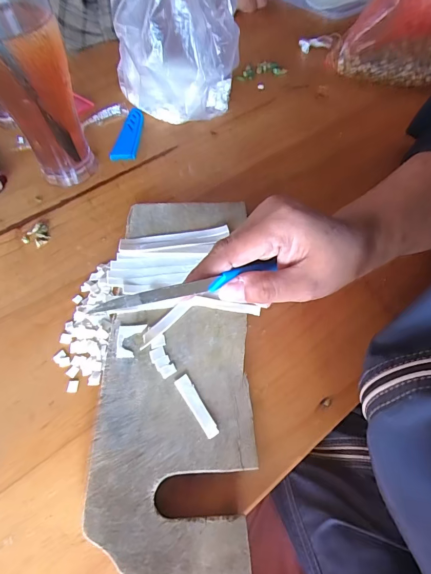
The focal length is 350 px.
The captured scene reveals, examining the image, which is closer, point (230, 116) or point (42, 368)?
point (42, 368)

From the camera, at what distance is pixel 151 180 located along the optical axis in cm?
35.6

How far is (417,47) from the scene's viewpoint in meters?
0.41

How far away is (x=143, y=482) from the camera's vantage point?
201 mm

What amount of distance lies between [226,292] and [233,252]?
2.7 centimetres

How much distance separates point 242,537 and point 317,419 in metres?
0.08

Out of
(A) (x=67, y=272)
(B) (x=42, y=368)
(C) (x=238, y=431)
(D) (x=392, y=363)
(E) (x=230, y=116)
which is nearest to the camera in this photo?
(D) (x=392, y=363)

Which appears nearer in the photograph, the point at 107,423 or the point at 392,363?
the point at 392,363

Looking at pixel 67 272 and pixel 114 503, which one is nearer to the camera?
pixel 114 503

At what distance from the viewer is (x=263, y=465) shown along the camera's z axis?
21.6 centimetres

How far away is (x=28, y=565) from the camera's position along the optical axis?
0.633ft

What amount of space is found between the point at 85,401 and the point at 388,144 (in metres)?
0.38

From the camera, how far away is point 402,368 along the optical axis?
0.576ft

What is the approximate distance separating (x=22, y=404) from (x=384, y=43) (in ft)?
1.71

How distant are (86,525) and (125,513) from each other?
0.068ft

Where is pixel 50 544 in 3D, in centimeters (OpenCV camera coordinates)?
(-9.3, 14.5, 19.8)

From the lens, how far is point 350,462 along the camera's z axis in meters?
0.30

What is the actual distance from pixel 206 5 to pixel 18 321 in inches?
12.92

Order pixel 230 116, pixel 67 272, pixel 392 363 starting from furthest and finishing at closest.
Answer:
pixel 230 116
pixel 67 272
pixel 392 363

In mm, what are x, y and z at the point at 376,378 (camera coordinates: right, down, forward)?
(85, 48, 184)

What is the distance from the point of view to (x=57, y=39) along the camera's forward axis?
27.4 cm

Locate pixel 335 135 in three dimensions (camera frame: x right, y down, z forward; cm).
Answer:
(13.4, -16.9, 39.1)

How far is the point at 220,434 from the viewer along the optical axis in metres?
0.21
